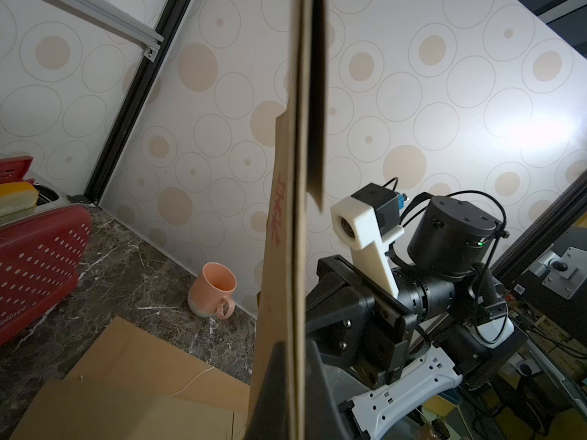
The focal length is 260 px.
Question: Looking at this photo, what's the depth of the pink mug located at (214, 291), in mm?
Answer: 585

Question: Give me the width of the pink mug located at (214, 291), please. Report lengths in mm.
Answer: 104

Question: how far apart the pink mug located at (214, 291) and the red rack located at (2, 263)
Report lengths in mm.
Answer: 346

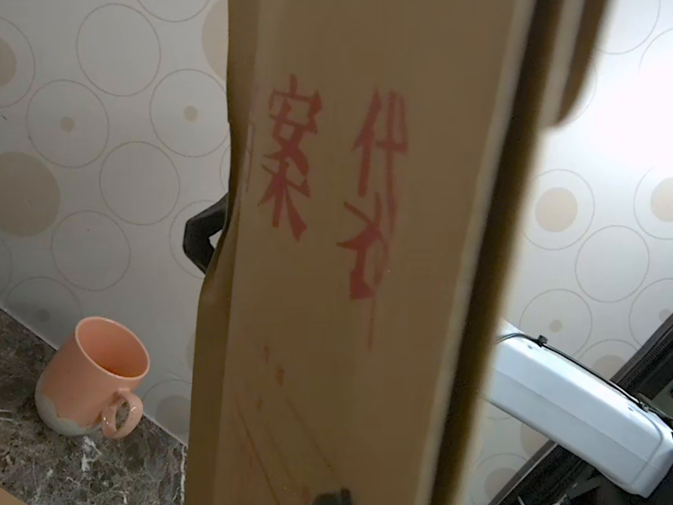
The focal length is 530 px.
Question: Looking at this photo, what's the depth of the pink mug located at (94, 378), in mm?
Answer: 546

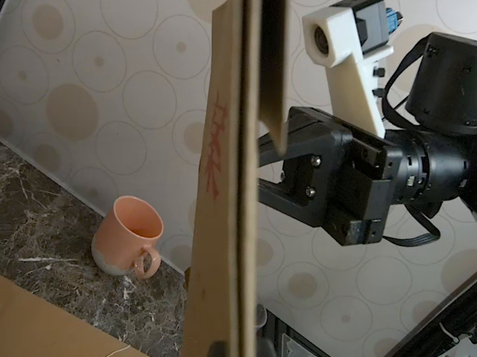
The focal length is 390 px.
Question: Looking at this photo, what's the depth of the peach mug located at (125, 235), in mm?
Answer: 586

